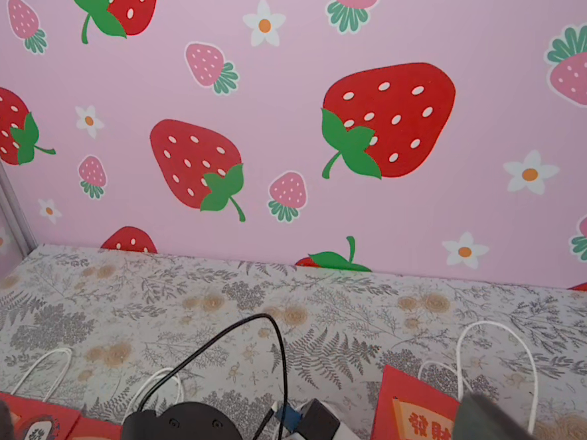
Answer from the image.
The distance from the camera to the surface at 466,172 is 68.2 centimetres.
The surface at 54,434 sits 60.2 centimetres from the camera.
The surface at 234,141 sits 74.2 centimetres from the camera.
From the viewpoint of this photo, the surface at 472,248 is 74.5 centimetres away.
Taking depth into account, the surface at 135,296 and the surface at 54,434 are 25.7 centimetres apart.
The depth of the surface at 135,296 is 81.2 centimetres.
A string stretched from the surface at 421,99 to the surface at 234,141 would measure 29.7 centimetres.
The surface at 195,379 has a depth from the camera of 66.1 centimetres.
